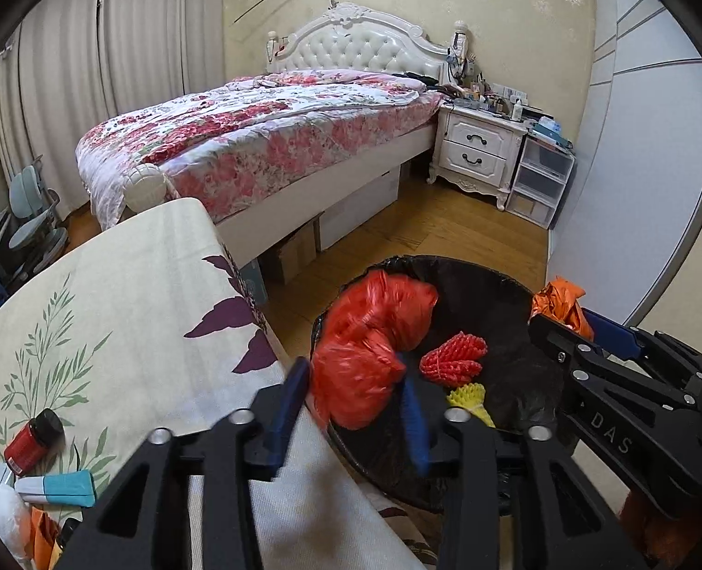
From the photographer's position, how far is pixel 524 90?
129.7cm

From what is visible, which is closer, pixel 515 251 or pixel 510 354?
pixel 510 354

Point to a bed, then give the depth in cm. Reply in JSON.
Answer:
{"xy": [264, 135], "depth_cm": 62.7}

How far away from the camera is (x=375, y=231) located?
4.382 feet

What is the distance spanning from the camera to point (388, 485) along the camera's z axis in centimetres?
15.4

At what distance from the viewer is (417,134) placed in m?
1.350

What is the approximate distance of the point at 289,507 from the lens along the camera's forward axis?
98mm

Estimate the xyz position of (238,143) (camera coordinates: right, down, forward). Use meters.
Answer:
(-0.267, -0.339, 0.577)

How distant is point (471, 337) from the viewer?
0.295 m

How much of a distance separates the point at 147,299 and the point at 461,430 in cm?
22.2

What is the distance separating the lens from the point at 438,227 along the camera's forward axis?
1.382 metres

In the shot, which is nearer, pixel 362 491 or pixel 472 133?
pixel 362 491

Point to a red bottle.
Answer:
[33,437]

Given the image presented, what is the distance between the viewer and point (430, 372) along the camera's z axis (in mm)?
297

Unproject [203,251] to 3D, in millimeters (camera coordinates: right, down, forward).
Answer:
(-129, -30, 223)

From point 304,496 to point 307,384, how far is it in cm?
5.9

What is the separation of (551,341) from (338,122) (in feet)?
3.004

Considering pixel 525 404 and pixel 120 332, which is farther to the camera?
pixel 525 404

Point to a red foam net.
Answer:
[454, 356]

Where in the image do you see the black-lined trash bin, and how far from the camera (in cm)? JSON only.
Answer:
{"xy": [495, 287], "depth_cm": 30.7}

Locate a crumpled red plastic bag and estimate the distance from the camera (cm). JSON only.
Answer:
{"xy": [370, 352], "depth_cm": 10.5}

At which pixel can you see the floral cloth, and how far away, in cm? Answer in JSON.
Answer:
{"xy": [130, 306], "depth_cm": 17.3}

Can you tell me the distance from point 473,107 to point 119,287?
1833 mm
